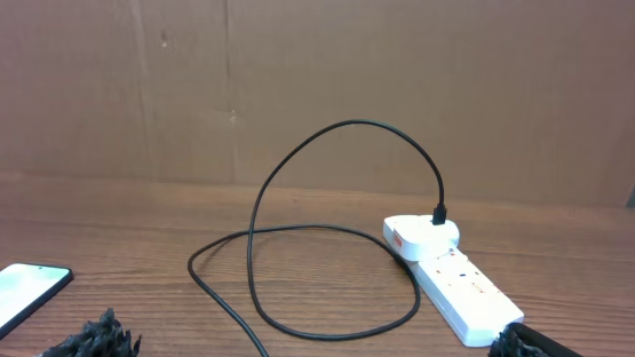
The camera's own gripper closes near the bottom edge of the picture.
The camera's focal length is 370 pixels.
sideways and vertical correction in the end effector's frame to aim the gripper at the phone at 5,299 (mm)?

left: 303 millimeters; down: 158 millimeters

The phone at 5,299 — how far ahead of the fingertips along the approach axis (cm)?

around 20.8 centimeters

